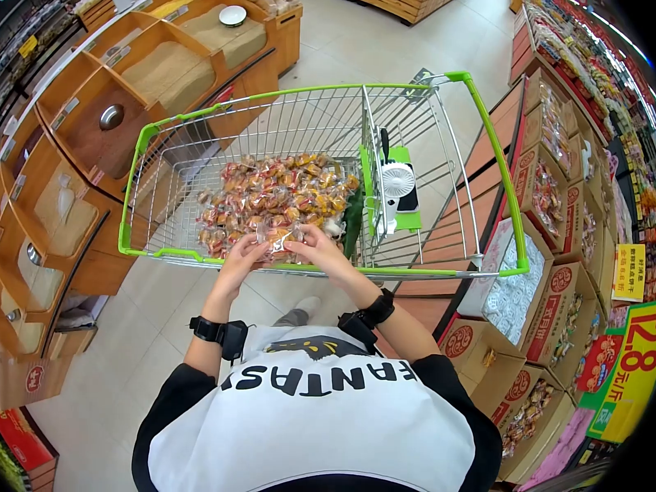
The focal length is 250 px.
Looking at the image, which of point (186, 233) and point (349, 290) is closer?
point (349, 290)

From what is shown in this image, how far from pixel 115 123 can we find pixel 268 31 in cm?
87.3

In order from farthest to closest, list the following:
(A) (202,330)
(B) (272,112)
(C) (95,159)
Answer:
(B) (272,112) → (C) (95,159) → (A) (202,330)

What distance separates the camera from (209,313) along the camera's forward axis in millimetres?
367

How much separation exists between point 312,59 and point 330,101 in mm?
595

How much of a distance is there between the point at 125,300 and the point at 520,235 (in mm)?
1928

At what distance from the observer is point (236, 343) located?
36.1 centimetres

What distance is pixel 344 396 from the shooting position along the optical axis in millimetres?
216

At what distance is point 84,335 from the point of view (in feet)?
3.206

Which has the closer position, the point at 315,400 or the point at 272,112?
the point at 315,400

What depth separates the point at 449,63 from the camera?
5.559 ft

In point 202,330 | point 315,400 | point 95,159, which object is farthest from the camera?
point 95,159

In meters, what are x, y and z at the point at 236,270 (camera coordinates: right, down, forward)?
(-0.146, 0.040, 0.382)

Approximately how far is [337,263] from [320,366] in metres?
0.175

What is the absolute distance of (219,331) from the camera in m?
0.368

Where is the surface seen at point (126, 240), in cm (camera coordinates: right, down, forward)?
(-52.9, -0.8, 51.0)

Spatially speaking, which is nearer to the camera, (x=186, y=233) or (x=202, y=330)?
(x=202, y=330)

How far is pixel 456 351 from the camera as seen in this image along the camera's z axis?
0.592 metres

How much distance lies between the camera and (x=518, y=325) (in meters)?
0.633

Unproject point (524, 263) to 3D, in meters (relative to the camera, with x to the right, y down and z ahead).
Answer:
(0.455, 0.045, 0.448)

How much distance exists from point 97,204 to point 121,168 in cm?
22.5

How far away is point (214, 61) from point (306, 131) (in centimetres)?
82.4

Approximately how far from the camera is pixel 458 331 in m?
0.644
